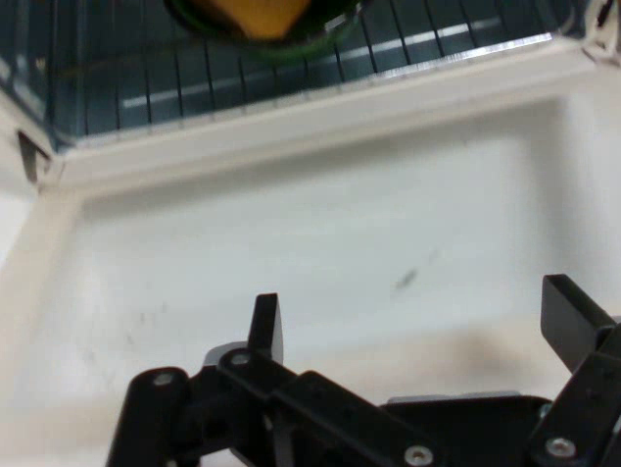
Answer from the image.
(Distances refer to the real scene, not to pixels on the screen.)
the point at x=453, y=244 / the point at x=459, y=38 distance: 160 millimeters
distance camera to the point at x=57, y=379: 416 millimeters
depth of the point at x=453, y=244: 422 millimeters
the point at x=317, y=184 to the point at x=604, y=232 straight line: 204 millimeters
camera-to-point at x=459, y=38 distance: 455 millimeters
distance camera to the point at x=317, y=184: 453 millimeters
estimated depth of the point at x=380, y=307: 410 millimeters
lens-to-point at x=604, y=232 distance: 409 millimeters
